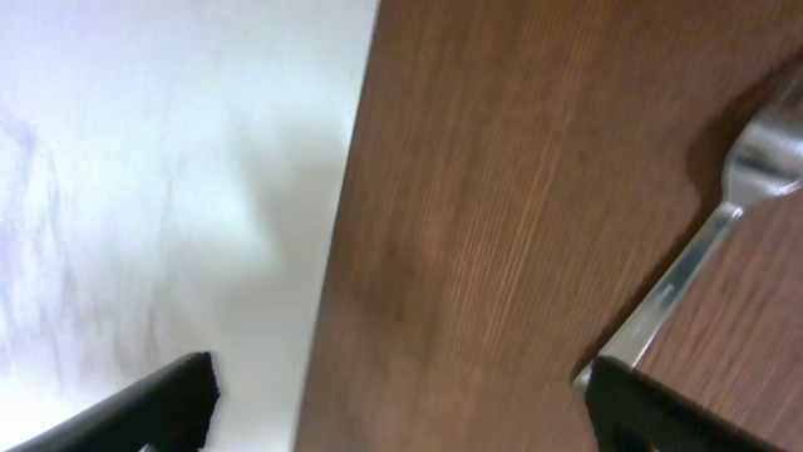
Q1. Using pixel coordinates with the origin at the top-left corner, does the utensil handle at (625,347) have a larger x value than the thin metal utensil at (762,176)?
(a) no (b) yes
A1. (a) no

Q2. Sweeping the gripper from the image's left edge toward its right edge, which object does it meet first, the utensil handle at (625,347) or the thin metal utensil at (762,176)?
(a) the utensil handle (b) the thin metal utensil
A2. (a) the utensil handle

